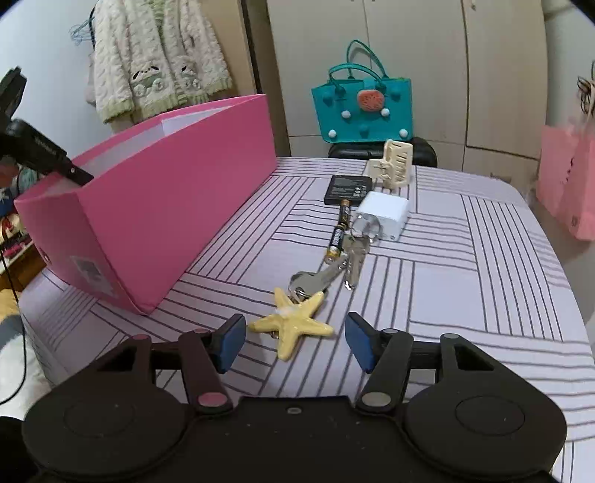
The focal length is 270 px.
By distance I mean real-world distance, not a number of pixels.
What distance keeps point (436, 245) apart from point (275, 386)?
6.71 inches

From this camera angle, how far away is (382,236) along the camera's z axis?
0.227 meters

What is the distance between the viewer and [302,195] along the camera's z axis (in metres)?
0.312

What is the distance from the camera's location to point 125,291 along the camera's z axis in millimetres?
170

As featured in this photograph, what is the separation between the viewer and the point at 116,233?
6.20 inches

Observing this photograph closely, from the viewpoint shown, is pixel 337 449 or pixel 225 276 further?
pixel 225 276

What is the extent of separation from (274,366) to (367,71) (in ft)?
2.426

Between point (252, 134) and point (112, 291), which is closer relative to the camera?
point (112, 291)

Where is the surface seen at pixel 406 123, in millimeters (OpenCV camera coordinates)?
(342, -413, 728)

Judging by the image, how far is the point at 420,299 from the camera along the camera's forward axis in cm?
17.3

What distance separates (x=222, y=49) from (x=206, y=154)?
1.115m

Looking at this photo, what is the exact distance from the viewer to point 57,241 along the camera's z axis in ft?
0.568

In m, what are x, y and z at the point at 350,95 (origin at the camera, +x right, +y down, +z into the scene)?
(0.169, -0.490, 0.722)

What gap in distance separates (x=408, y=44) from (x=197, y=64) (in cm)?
82.5

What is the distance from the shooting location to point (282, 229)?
0.858ft

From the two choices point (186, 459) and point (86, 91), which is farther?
point (86, 91)

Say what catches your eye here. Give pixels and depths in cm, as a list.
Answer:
- white charger [385, 216]: 21.4 cm
- yellow starfish [294, 327]: 16.0 cm
- pink box [167, 208]: 20.4 cm
- battery [339, 232]: 23.7 cm
- flat black pack [348, 190]: 29.3 cm
- teal bag [363, 112]: 74.8 cm

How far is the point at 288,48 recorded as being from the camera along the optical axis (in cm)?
81.2
